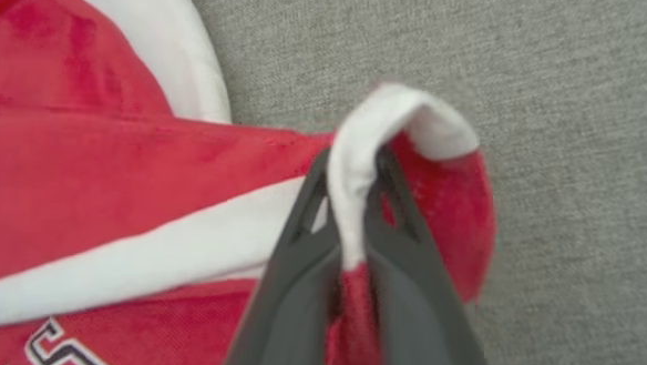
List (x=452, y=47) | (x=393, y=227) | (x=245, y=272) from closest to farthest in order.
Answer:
(x=393, y=227) < (x=245, y=272) < (x=452, y=47)

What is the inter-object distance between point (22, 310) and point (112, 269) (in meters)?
0.022

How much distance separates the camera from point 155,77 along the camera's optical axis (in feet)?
0.497

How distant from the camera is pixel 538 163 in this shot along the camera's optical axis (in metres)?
0.124

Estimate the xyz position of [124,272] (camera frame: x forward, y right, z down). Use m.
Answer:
(0.113, -0.040, 0.018)

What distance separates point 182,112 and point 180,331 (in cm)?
6.1

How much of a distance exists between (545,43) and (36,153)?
122mm

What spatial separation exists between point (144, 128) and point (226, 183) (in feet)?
0.081

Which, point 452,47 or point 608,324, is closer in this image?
point 608,324

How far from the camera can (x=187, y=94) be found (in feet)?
0.489

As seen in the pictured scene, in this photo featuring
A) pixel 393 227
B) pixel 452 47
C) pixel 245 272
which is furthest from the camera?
pixel 452 47

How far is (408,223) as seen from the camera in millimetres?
85

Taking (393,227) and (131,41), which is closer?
(393,227)

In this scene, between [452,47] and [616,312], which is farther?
[452,47]

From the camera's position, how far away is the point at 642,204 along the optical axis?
0.115 m

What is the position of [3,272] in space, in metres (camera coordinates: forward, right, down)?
(0.120, -0.068, 0.019)

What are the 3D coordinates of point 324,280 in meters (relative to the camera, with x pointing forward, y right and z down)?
(0.077, 0.000, 0.013)

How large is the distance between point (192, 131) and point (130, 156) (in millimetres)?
15

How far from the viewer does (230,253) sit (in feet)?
0.354

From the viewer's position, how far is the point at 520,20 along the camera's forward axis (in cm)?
13.1

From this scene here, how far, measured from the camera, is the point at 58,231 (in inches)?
4.69

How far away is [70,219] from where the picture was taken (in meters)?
0.119

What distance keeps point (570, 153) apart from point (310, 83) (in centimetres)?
7.0
